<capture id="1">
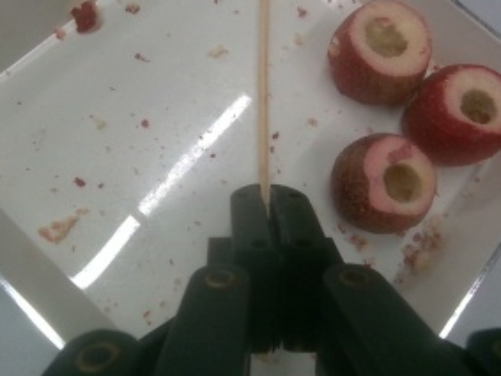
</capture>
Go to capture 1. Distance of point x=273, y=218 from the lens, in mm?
90
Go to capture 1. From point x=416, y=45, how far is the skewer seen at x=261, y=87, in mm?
49
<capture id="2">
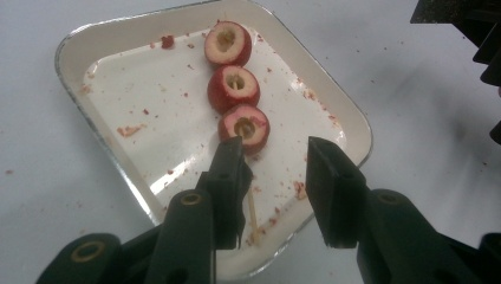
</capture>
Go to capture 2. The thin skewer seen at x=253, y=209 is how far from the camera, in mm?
138
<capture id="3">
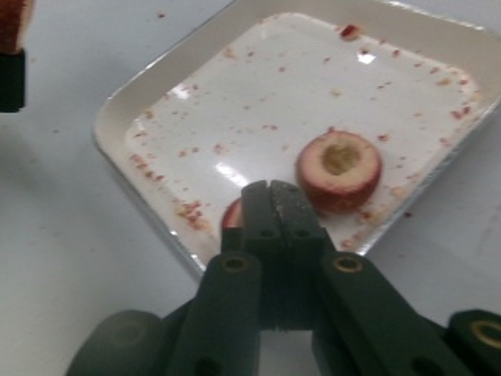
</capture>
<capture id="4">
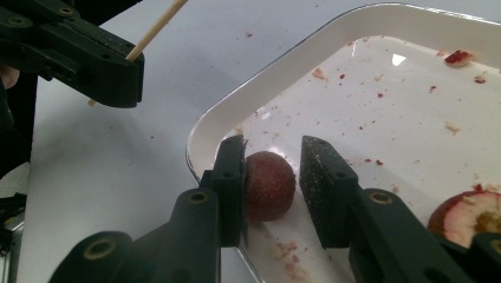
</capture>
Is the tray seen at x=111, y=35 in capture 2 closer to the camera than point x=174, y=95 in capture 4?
yes
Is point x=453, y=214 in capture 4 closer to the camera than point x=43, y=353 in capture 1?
yes
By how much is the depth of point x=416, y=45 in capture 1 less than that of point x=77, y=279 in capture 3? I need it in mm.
28
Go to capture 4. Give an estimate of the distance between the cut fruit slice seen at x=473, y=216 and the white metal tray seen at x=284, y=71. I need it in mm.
112
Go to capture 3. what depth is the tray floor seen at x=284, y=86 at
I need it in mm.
174
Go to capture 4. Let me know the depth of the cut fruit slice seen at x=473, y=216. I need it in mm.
74
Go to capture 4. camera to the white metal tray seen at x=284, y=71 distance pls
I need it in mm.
154
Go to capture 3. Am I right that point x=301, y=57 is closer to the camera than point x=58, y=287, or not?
no
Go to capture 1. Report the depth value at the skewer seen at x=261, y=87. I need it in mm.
126
